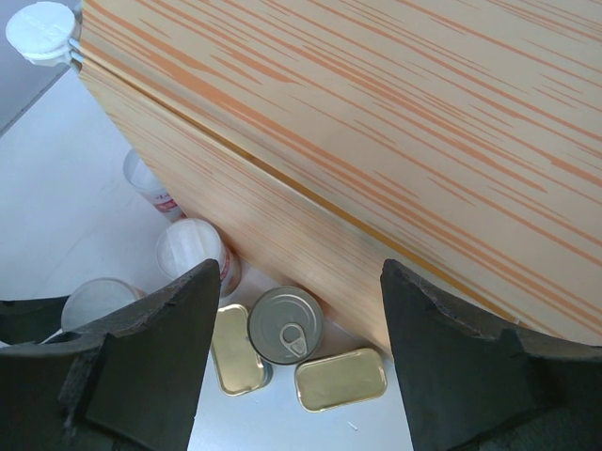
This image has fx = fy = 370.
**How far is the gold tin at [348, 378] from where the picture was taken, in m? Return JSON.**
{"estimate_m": 0.387}

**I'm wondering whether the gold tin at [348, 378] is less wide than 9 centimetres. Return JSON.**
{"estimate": true}

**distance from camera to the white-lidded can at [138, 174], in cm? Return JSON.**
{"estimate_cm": 39.5}

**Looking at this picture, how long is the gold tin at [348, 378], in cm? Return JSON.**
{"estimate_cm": 9.4}

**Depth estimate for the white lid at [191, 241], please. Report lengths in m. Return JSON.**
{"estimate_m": 0.367}

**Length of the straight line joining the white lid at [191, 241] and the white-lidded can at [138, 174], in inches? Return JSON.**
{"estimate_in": 4.0}

